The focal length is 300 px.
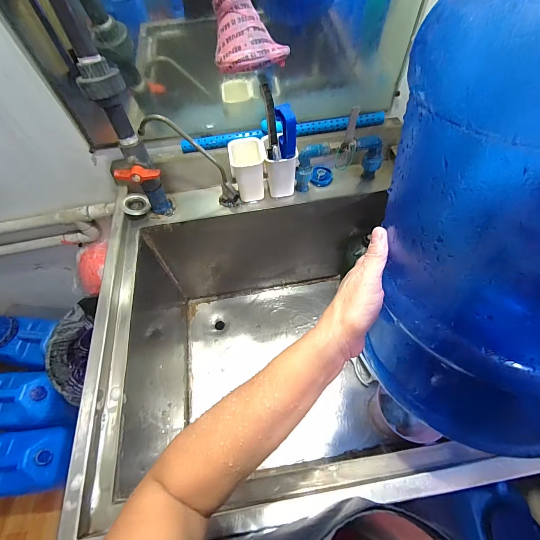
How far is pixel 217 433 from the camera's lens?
0.264 meters

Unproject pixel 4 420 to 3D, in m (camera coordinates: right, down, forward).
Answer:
(-0.821, 0.466, 0.922)

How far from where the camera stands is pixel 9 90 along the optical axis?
1.872 ft

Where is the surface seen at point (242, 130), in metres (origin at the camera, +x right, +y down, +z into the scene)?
(-0.065, -0.330, 0.705)

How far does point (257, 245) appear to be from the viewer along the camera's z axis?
111.0 cm

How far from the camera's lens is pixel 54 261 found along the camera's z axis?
1.068 meters

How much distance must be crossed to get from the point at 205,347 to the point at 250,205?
17.97 inches

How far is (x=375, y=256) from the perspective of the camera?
0.905 ft

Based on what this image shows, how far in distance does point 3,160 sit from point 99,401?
0.629m

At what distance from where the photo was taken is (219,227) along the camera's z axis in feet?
3.472

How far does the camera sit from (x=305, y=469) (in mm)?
426

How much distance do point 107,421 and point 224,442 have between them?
0.312m

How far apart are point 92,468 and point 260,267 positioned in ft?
2.506

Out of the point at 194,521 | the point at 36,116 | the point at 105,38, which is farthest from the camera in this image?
the point at 36,116

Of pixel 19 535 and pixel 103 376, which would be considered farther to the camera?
pixel 19 535

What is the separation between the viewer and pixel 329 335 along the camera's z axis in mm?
264

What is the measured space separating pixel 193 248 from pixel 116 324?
1.622ft

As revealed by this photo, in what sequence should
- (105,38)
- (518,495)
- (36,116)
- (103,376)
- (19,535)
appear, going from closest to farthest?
(103,376) < (105,38) < (36,116) < (518,495) < (19,535)

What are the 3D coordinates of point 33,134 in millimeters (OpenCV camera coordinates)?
(-516, -295, 651)

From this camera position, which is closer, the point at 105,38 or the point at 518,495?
the point at 105,38

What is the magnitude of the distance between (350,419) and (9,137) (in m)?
1.049

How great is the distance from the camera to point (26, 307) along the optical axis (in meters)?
1.140
